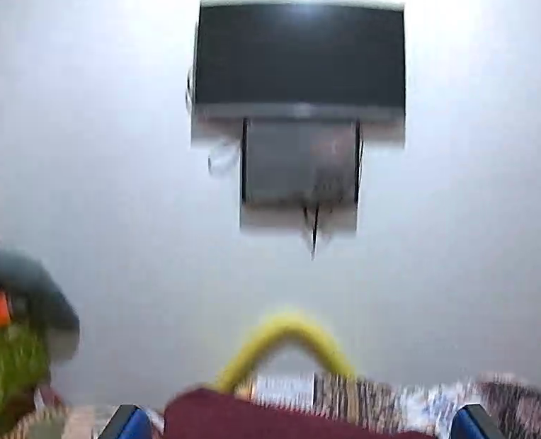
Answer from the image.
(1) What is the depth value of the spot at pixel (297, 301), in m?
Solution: 1.580 meters
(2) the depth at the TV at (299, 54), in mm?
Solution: 1446 millimeters
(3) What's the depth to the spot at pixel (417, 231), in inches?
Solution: 60.7 inches
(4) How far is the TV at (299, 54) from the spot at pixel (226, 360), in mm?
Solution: 1161 millimeters
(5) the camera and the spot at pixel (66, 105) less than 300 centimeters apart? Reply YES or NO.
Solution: YES
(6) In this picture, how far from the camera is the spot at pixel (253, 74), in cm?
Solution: 145.7 centimeters
